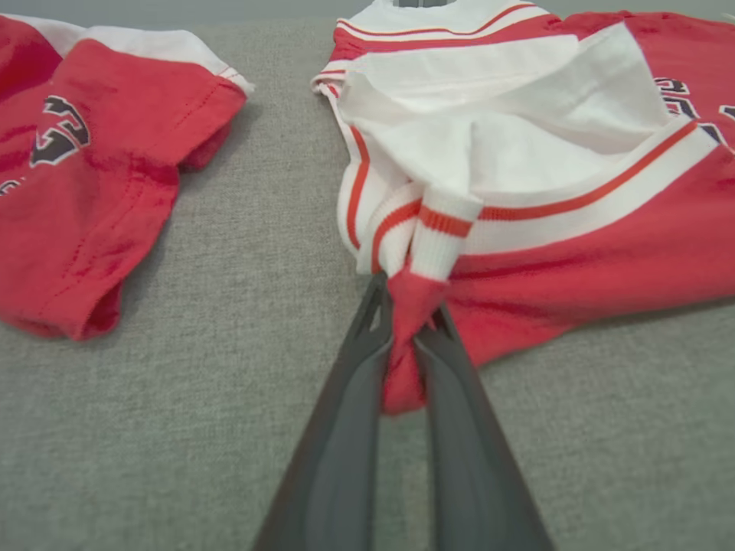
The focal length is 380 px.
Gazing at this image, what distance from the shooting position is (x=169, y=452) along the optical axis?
109 mm

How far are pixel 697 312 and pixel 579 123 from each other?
0.083m

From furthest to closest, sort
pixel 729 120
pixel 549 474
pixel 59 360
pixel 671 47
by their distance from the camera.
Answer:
pixel 671 47 > pixel 729 120 > pixel 59 360 > pixel 549 474

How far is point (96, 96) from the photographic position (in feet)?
0.539

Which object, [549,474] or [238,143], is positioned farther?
[238,143]

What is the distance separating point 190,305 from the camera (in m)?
0.133

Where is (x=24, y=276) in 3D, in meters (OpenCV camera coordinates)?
(-0.108, 0.000, 0.120)

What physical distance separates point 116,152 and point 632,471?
211 mm

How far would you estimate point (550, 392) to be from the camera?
0.374 ft

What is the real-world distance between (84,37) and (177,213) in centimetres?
11.0

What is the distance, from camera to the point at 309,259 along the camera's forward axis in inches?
5.60

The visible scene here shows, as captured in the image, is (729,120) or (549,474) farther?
(729,120)

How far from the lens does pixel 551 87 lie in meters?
0.133

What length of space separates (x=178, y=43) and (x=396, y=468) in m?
0.206

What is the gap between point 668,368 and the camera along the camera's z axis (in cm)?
11.6

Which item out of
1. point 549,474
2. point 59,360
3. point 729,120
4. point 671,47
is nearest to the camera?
point 549,474

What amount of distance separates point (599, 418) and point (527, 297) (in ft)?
0.139

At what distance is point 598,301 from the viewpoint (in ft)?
0.377

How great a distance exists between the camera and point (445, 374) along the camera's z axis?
0.239 feet

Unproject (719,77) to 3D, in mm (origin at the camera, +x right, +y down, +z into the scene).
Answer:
(215, -121, 203)

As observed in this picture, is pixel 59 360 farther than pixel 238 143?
No

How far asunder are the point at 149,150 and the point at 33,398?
0.096 metres

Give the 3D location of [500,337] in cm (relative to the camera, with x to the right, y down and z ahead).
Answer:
(4.3, 2.0, 11.8)
